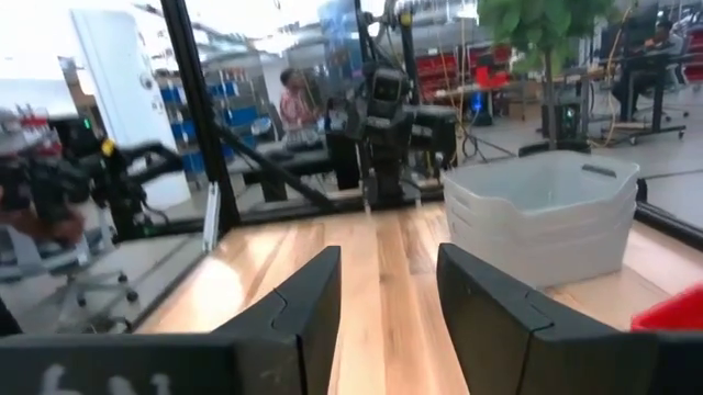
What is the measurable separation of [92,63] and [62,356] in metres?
4.01

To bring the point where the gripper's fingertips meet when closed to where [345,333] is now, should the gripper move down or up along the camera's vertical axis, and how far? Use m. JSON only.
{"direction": "down", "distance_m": 0.137}

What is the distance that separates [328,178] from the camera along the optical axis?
3.690 ft

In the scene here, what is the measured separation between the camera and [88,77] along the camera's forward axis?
3.12 meters

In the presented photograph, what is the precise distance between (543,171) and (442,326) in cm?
28.0

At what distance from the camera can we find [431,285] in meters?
0.48

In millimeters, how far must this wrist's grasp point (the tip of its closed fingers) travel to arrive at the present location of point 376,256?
483

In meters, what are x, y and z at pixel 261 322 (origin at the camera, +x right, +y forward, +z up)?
(-0.016, 0.061, -0.021)

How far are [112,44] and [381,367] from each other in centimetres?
400.3

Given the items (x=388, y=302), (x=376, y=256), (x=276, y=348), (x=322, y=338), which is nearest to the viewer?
(x=276, y=348)

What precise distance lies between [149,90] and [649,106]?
16.172ft

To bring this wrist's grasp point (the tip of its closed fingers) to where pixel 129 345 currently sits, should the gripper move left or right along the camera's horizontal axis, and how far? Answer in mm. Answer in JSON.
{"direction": "left", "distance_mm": 33}

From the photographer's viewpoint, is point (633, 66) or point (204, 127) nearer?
point (204, 127)

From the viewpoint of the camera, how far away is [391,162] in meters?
0.74

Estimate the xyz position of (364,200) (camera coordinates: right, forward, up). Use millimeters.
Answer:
(22, 781, -2)

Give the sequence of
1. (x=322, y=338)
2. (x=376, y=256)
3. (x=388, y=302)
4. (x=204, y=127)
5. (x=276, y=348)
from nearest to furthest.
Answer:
(x=276, y=348), (x=322, y=338), (x=388, y=302), (x=376, y=256), (x=204, y=127)

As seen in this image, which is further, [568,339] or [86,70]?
[86,70]

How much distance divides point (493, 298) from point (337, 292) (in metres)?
0.04

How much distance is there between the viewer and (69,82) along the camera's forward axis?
309.2 cm

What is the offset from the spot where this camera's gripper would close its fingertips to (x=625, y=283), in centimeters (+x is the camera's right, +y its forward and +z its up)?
(30.3, 29.8, -7.9)

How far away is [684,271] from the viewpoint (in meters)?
0.41

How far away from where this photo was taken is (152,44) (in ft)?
11.78

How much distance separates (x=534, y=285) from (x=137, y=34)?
13.727 feet

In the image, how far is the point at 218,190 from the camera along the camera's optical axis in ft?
2.46

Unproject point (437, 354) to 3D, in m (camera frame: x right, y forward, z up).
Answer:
(0.085, 0.361, -0.158)

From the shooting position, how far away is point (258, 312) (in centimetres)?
6.5

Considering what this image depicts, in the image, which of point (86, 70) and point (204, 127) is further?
point (86, 70)
